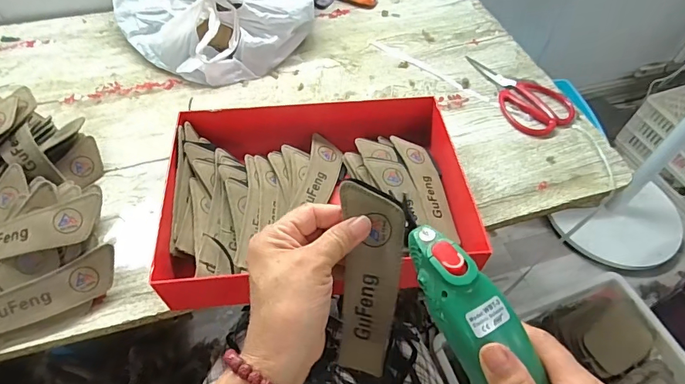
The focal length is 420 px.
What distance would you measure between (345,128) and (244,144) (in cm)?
13.8

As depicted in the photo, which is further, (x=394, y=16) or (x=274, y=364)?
(x=394, y=16)

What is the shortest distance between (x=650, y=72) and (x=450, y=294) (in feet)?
5.286

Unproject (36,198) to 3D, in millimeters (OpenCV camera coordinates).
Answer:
(-311, 6, 430)

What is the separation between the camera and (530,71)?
2.275ft

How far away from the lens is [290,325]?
0.802 ft

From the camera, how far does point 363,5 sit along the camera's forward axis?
2.633 feet

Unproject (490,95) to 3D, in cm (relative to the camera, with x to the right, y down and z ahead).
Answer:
(22.8, -14.9, 65.6)

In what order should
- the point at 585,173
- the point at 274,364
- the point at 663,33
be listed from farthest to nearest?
the point at 663,33 > the point at 585,173 > the point at 274,364

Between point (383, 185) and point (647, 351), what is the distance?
655 mm

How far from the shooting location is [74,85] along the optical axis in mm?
657

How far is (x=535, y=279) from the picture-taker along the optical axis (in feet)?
3.523

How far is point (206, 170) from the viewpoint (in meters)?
0.504

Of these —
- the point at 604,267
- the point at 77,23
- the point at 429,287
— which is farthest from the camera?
the point at 604,267

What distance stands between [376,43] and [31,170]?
0.539 m

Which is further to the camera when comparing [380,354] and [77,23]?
[77,23]

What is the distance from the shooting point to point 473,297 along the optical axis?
254mm

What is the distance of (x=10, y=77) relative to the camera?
2.178 feet

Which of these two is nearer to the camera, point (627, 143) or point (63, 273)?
point (63, 273)

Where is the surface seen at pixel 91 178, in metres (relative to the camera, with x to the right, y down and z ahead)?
(-0.320, -0.017, 0.539)

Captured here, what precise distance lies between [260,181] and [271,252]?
24.9cm

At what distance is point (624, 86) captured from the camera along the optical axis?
148.9cm

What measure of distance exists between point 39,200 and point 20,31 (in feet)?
1.619
